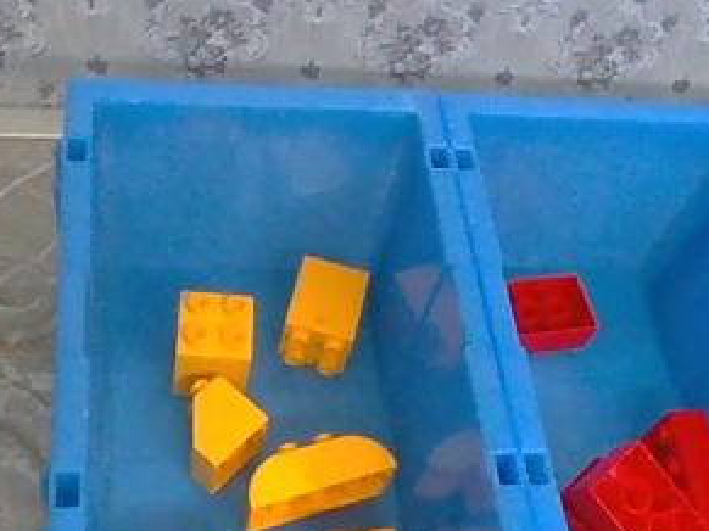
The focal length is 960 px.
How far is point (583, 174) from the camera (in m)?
0.442
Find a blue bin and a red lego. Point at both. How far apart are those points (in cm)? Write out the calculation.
Blue bin: pixel (191, 186), depth ~ 41.7 cm
Red lego: pixel (554, 312), depth ~ 46.9 cm
Offset in the image plane ~ 17.8 cm
Depth offset = 46.9 - 41.7 = 5.2 cm
Straight-line distance = sqrt(offset in the image plane**2 + depth offset**2) = sqrt(17.8**2 + 5.2**2) = 18.5 cm
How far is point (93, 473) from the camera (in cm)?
32.5
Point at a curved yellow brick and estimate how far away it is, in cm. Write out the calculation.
Pixel: (337, 471)
Edge pixels: (250, 494), (393, 455)
Apparent span = sqrt((393 - 250)**2 + (494 - 455)**2) = 148 px
Real span ~ 6.2 cm
Distance from the camera = focal length * real span / apparent span = 960 * 6.2 / 148 = 40.2 cm
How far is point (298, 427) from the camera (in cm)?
43.5
